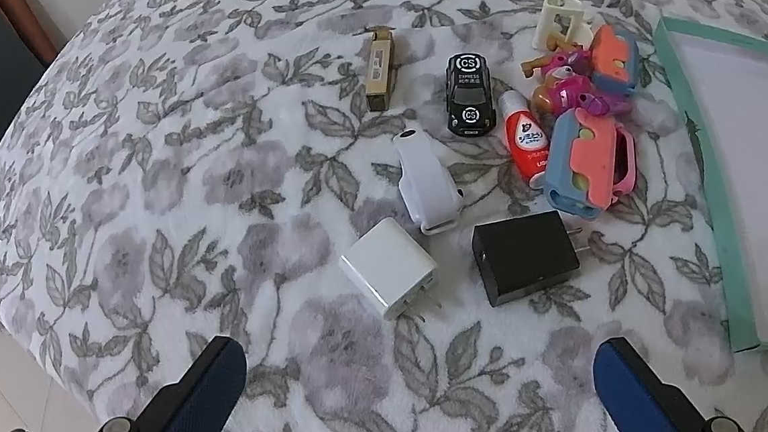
<question>If someone slid the black toy car over to the white curved gadget, would it travel up or down in the frame?</question>
<answer>Down</answer>
<question>In image coordinates, must the red-and-white small bottle move up or down to reach the slim gold harmonica?</question>
<answer>Up</answer>
<question>Which way does the black toy car have to go in the picture to reach the black charger block at (525, 255)? Up or down?</question>
<answer>Down</answer>
<question>Is the black toy car thinner than 5 cm in width?</question>
<answer>Yep</answer>
<question>Does the white square charger plug span less than 9 cm in width?</question>
<answer>Yep</answer>
<question>Please state how far the white square charger plug at (391, 272) has to travel left/right, up/down and forward/back, in directions relative to the camera, to get to the red-and-white small bottle at (528, 147).</question>
<answer>Right: 8.8 cm, up: 7.7 cm, forward: 3.8 cm</answer>
<question>In relation to the white square charger plug, is the black charger block at (525, 255) right or left in the image?</question>
<answer>Right</answer>
